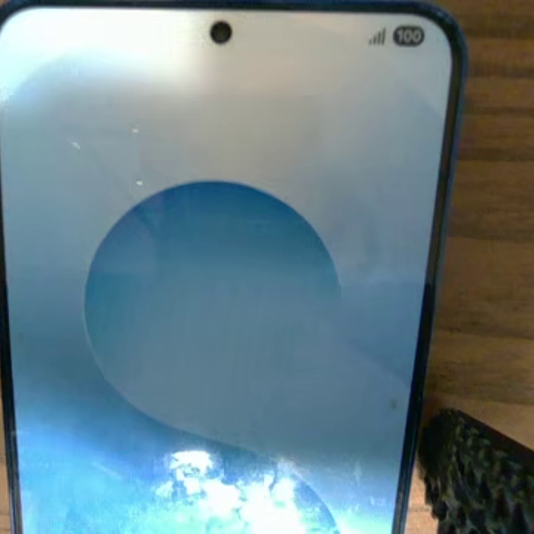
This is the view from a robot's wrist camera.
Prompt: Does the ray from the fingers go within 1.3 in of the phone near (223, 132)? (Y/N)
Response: N

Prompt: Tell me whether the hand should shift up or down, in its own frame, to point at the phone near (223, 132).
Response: up

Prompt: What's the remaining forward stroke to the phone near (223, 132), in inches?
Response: 0.4

